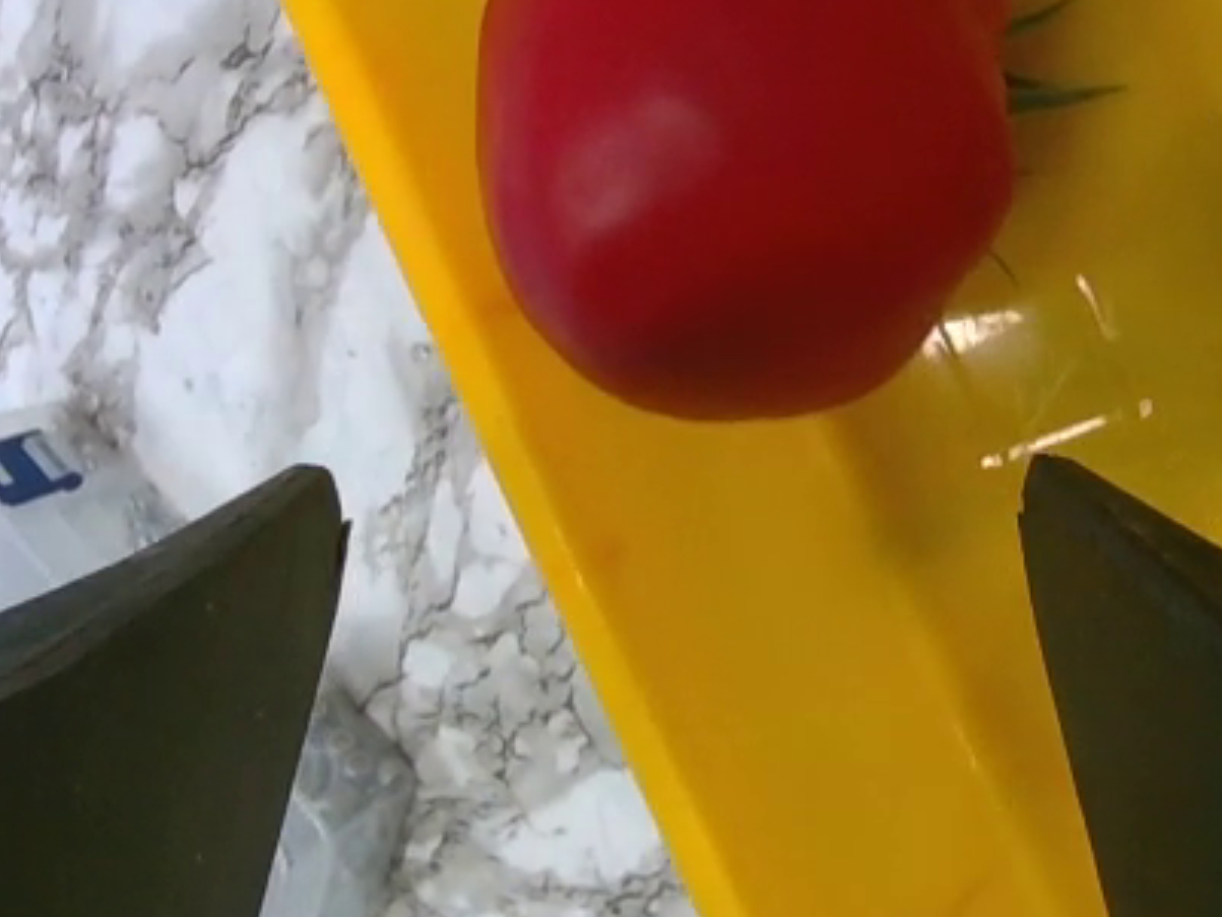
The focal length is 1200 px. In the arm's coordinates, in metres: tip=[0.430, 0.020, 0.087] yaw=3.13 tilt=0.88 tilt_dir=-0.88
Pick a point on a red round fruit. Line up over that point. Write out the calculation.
Red round fruit: at (742, 132)
Going straight down, the gripper lands at: (935, 369)
Offset right in the image ~ 0.012 m (as if seen from straight overhead; perspective puts the point's pixel left of the landing spot)
Offset up in the image ~ 0.044 m
Image right, in the arm's axes = (cos(yaw), sin(yaw)) = (cos(3.13), sin(3.13)) = (-1.000, 0.012)
Image up, in the arm's axes = (-sin(yaw), cos(yaw)) = (-0.012, -1.000)
Move = offset right * image right + offset up * image up = 0.012 * (-1.000, 0.012) + 0.044 * (-0.012, -1.000) = (-0.013, -0.044) m
Target = tip + move = (0.430, 0.020) + (-0.013, -0.044) = (0.417, -0.024) m
Distance to move = sqrt((-0.013)**2 + (-0.044)**2) = 0.046 m
Lined up to begin with (within 0.02 m)? 0.046 >= 0.02, so no
